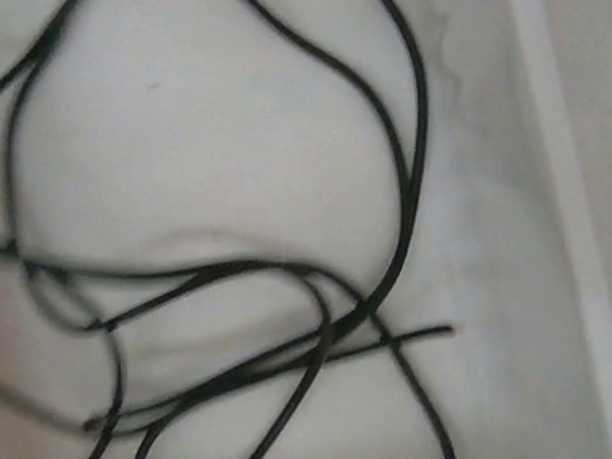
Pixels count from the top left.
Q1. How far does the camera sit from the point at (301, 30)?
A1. 18.6 cm

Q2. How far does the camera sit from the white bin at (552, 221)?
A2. 13.0 cm

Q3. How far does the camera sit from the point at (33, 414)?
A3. 18.8 cm

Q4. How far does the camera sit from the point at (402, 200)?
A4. 18.5 cm

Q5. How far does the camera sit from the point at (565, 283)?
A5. 13.1 cm

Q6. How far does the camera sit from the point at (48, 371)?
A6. 19.0 cm

